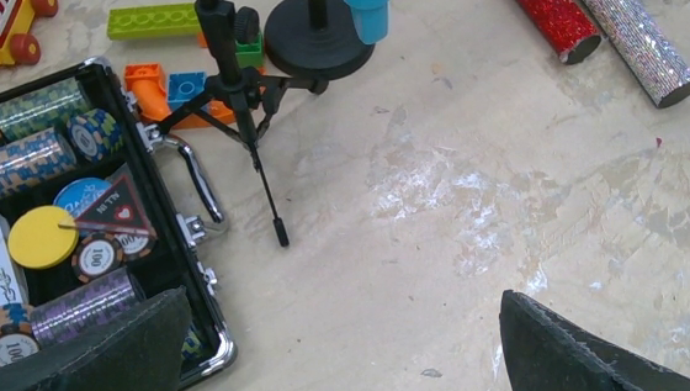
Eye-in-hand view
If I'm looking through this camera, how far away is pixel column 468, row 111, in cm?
49.0 centimeters

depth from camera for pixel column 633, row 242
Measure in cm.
42.3 centimeters

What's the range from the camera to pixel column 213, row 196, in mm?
442 millimeters

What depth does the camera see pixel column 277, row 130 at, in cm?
48.3 centimeters

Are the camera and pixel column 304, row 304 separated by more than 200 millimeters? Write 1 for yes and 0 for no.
1

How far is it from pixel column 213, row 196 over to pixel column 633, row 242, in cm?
34.9 centimeters

